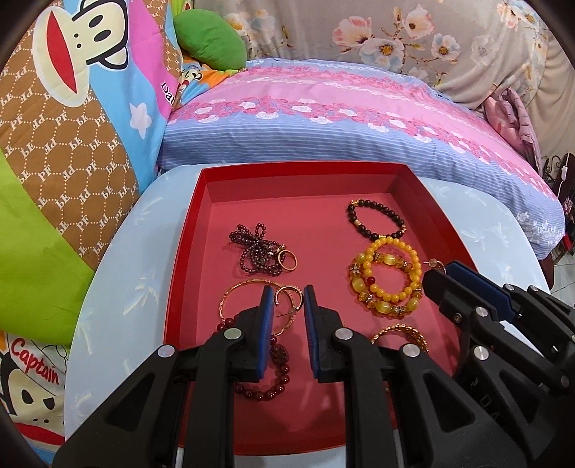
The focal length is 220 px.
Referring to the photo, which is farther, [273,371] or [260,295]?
[260,295]

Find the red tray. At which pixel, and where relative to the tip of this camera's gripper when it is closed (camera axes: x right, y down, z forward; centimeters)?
(187, 230), offset (-8.1, -3.7, 3.6)

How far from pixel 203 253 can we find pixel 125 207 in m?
0.152

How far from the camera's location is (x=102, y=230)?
19.7 centimetres

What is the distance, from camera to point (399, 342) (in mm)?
149

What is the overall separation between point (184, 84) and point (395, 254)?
0.560m

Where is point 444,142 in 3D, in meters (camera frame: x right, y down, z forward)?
(0.320, -0.185, 0.338)

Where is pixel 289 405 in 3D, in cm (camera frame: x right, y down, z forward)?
(0.1, 12.1, 12.2)

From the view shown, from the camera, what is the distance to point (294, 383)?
5.23 inches

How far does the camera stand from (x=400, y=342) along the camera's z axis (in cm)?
14.9

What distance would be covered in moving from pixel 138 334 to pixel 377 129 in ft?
1.436

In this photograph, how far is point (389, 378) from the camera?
0.063m

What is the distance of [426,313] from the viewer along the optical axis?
16.3 cm

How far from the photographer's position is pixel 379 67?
770 millimetres

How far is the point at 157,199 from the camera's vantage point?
256 millimetres

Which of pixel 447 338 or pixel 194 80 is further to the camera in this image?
pixel 194 80

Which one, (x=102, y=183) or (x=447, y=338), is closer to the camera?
(x=447, y=338)

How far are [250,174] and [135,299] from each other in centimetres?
17.5
